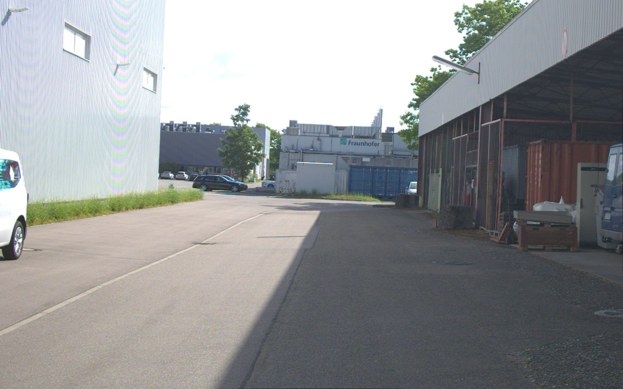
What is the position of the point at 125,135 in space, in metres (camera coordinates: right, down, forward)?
(-8.21, -2.45, 49.47)

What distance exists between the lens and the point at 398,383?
328 inches

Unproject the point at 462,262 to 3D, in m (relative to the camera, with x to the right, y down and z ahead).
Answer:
(2.86, 1.33, 20.74)

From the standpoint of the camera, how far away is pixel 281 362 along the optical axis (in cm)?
927

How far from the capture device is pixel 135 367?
29.0 feet

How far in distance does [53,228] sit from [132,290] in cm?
1267

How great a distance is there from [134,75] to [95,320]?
3994cm

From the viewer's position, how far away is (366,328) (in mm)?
11410

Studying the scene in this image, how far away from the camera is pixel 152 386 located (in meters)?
8.07

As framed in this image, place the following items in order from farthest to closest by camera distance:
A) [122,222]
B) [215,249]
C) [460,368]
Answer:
[122,222] > [215,249] > [460,368]

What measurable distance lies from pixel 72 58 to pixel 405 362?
3213cm

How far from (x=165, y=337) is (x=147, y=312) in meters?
2.02

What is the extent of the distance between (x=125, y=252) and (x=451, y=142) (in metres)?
31.2

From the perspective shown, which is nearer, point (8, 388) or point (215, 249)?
point (8, 388)

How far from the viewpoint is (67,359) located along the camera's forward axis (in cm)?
916

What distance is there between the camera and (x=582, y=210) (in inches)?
1035

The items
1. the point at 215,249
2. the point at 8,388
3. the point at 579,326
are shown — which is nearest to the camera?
the point at 8,388

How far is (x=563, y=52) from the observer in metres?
22.6

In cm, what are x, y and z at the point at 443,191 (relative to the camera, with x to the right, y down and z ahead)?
(652, 6, 5420)

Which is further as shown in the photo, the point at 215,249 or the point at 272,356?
the point at 215,249

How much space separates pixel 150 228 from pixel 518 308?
17.7 metres

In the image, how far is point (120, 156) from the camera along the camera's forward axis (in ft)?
160
